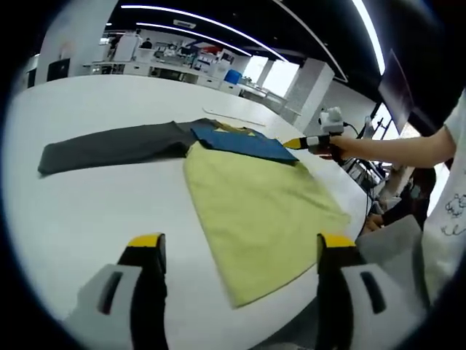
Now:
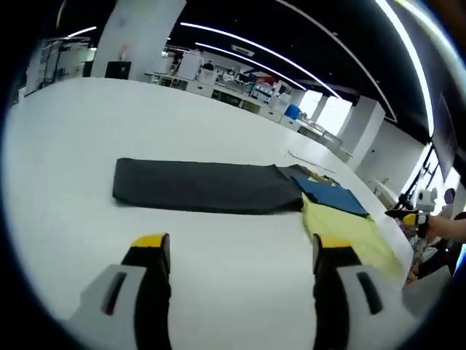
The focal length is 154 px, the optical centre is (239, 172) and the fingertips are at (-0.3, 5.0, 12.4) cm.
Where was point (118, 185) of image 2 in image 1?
[43, 163]
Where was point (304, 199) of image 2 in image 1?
[195, 145]
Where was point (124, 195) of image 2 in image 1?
[46, 169]
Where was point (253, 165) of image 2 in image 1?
[150, 124]
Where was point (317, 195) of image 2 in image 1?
[213, 141]
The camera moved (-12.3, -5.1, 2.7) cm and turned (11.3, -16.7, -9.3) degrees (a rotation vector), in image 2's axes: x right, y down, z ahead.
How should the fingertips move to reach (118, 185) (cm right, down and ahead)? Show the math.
In image 1: (43, 163)
Lens distortion: too large to triangulate
Depth ≈ 14.0 cm
Right of the camera ≈ -14.3 cm
Down from the camera ≈ 1.5 cm
Offset = (right, down, depth) − fingertips = (-14.3, 1.5, 14.0) − (-0.3, 5.0, 12.4) = (-14.0, -3.5, 1.6) cm
Between the fingers? no
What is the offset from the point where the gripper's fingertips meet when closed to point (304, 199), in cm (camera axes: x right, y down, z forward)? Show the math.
In image 1: (195, 145)
Lens distortion: too large to triangulate
Depth ≈ 29.6 cm
Right of the camera ≈ 13.5 cm
Down from the camera ≈ 5.7 cm
Offset = (right, down, depth) − fingertips = (13.5, 5.7, 29.6) − (-0.3, 5.0, 12.4) = (13.8, 0.7, 17.2) cm
Between the fingers? no
